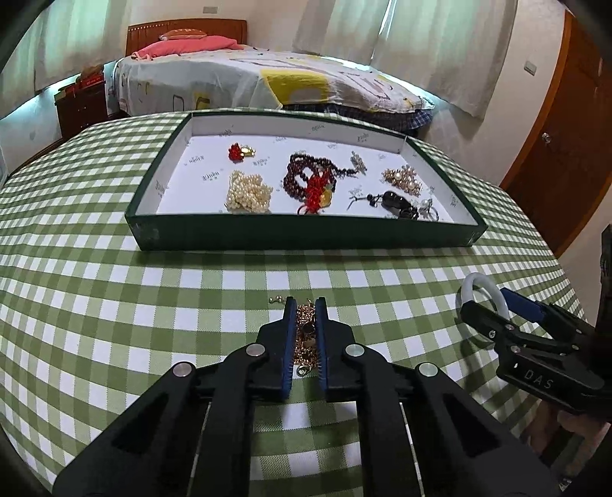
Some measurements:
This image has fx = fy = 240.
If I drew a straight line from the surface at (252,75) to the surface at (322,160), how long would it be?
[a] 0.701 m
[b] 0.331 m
b
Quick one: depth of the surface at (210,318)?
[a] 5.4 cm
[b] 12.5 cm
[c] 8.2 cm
b
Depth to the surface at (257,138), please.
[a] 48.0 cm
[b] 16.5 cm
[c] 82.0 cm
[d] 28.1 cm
d
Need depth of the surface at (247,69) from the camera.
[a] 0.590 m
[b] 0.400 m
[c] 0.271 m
b
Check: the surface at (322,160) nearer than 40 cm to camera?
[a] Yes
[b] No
a
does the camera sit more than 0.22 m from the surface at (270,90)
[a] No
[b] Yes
b
